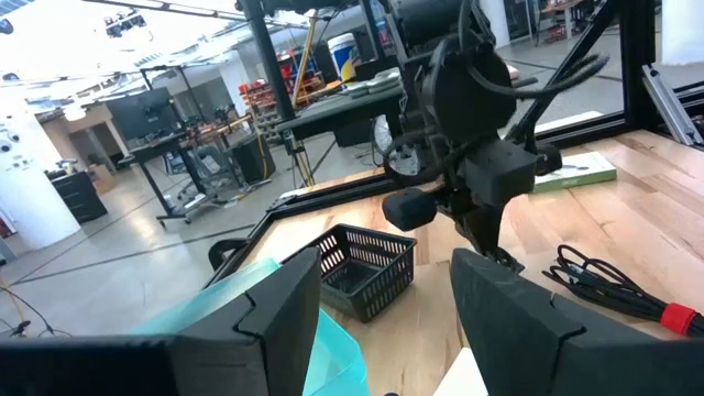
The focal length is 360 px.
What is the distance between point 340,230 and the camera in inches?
26.11

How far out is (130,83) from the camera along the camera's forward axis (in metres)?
4.930

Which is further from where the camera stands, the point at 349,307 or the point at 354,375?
the point at 349,307

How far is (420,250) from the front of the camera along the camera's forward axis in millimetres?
618

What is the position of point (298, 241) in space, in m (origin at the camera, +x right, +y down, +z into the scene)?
(-0.129, 0.091, 0.819)

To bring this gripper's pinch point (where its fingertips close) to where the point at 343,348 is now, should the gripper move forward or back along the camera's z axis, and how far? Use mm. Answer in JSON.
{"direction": "forward", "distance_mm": 255}

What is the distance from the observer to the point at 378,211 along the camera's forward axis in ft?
2.762

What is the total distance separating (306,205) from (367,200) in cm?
18.8

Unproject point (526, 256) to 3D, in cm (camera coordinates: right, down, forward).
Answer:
(24.6, 7.9, 51.0)

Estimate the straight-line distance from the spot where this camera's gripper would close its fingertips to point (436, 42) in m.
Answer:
0.276

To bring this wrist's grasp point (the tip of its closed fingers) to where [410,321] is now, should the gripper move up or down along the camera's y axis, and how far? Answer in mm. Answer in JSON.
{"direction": "down", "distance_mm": 137}

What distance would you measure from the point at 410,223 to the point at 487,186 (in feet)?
0.298

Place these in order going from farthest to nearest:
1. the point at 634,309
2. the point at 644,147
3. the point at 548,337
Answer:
the point at 644,147 > the point at 634,309 > the point at 548,337

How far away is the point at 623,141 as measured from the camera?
75.3 cm

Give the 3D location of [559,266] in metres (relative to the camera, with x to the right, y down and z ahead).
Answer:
(0.261, 0.083, 0.452)

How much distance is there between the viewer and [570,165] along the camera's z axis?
0.704 m

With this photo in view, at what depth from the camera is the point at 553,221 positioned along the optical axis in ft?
1.869

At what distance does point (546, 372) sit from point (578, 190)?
678 millimetres

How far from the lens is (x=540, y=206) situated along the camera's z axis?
0.626m

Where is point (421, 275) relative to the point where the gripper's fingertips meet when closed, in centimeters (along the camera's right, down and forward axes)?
(9.3, 9.5, 43.9)

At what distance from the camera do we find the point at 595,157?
69.7 centimetres

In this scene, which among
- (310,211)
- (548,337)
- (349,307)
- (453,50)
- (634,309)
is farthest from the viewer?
(310,211)

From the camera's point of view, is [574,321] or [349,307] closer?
[574,321]

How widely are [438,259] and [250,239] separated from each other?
0.488 m

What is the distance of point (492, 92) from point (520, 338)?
0.783 ft

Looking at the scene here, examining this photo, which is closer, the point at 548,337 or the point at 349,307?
the point at 548,337

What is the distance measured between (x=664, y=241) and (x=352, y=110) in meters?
1.154
